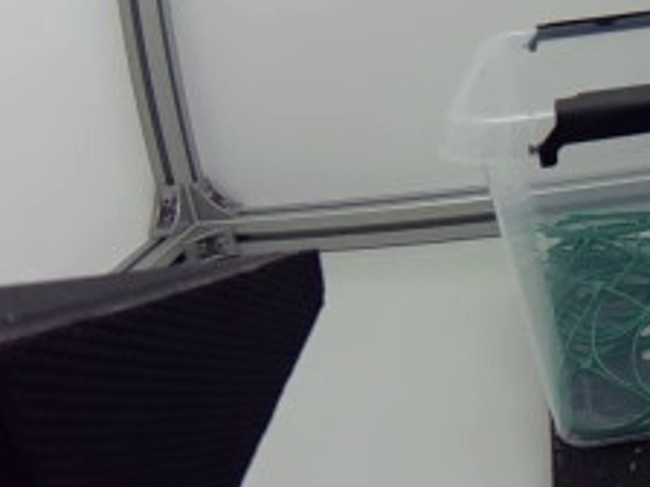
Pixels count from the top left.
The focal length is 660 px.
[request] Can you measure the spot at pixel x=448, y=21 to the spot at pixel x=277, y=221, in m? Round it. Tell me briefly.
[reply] distance from the spot at pixel x=448, y=21 to the spot at pixel x=277, y=221 is roughly 0.26 metres
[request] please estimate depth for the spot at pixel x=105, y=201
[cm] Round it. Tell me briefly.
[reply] The camera is separated from the spot at pixel x=105, y=201 by 61 centimetres.
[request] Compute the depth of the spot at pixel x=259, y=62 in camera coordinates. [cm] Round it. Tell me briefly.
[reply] From the lens, the spot at pixel x=259, y=62 is about 64 centimetres away.
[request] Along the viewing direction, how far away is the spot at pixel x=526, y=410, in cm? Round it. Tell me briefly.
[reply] The spot at pixel x=526, y=410 is at a depth of 35 centimetres.
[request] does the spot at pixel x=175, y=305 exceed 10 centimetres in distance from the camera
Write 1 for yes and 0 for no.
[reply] 0
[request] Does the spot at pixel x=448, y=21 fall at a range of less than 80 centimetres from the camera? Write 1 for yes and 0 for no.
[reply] 1
